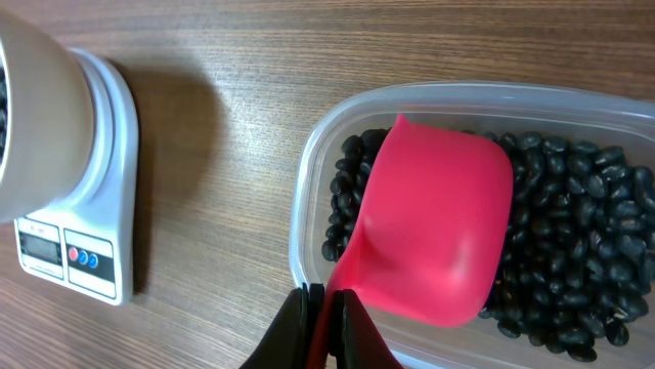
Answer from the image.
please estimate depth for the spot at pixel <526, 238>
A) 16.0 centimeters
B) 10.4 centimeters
A) 16.0 centimeters
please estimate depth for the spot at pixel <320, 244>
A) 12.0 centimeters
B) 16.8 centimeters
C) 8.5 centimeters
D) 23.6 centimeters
B) 16.8 centimeters
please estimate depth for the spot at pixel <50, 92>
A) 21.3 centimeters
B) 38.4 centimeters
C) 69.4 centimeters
A) 21.3 centimeters
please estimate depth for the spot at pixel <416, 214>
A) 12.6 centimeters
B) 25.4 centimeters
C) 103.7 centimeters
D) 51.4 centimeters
A) 12.6 centimeters
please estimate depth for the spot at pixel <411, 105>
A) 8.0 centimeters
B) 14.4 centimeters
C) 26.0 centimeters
B) 14.4 centimeters
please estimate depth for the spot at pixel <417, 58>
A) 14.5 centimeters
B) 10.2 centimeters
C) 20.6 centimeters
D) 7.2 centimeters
C) 20.6 centimeters
